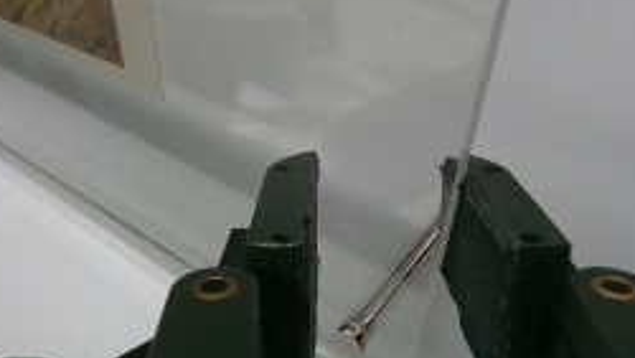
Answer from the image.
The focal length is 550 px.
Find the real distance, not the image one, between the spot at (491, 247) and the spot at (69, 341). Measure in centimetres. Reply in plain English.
I get 13.4 cm.
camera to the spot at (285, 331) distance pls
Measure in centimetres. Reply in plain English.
The camera is 7.9 cm from the spot at (285, 331).
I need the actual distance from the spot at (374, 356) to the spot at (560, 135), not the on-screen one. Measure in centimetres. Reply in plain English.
It comes to 9.2 cm.
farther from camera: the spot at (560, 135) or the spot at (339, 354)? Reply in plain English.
The spot at (560, 135) is the more distant one.
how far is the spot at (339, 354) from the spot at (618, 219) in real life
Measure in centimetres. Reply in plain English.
They're about 8.7 cm apart.
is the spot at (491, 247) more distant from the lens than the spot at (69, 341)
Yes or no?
no
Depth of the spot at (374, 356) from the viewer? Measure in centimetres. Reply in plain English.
The spot at (374, 356) sits about 14.4 cm away.
